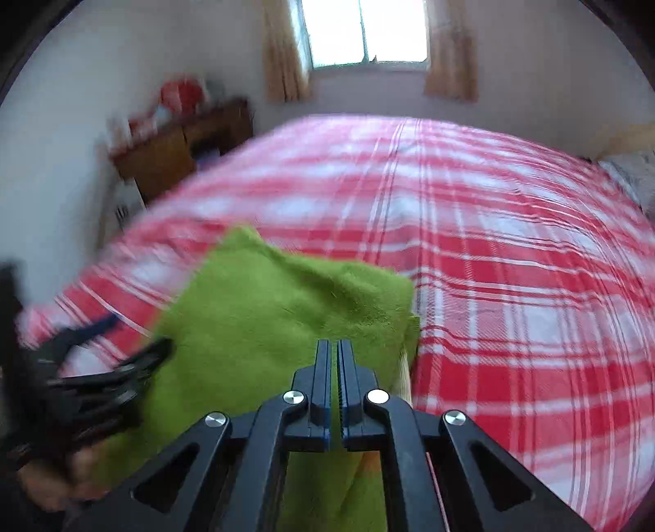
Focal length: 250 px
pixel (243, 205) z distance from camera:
0.397 meters.
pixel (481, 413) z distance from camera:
0.139 meters.
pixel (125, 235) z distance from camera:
0.408 meters.
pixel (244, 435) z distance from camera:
0.065 meters.
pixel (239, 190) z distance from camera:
0.451 meters.
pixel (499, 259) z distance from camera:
0.245 meters.
